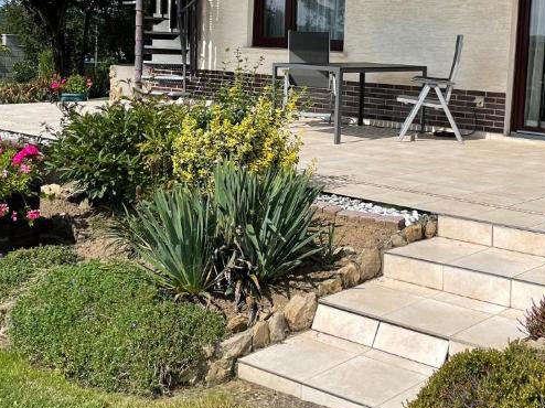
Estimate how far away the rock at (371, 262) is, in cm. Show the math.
Endpoints: (370, 248), (370, 280)
Actual size: about 18.5 cm
Apparent size = 280 - 248 = 32 px
Focal length: about 810 px
Distance from the camera = focal length * actual size / apparent size = 810 * 18.5 / 32 = 468.3 cm
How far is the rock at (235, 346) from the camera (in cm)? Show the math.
Endpoints: (217, 350), (252, 336)
Actual size: about 18.5 cm
Apparent size = sqrt((252 - 217)^2 + (350 - 336)^2) = 38 px
Distance from the camera = focal length * actual size / apparent size = 810 * 18.5 / 38 = 394.3 cm
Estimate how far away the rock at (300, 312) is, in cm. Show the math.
Endpoints: (300, 293), (300, 331)
Actual size: about 20.3 cm
Apparent size = 331 - 293 = 38 px
Distance from the camera = focal length * actual size / apparent size = 810 * 20.3 / 38 = 432.7 cm
